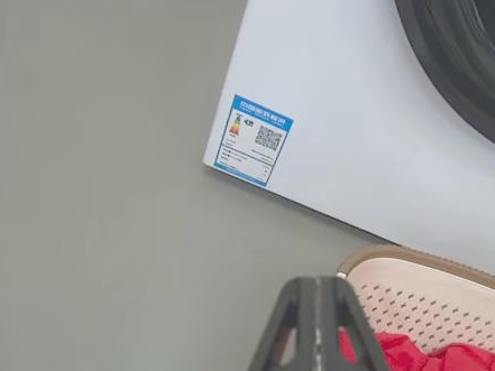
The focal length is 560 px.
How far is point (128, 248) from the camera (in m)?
0.619
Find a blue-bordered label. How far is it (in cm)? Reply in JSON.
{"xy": [254, 133], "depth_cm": 70.6}
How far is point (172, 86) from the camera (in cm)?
81.2
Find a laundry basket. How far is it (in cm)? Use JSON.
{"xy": [433, 302], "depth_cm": 60.6}
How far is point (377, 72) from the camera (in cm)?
59.9
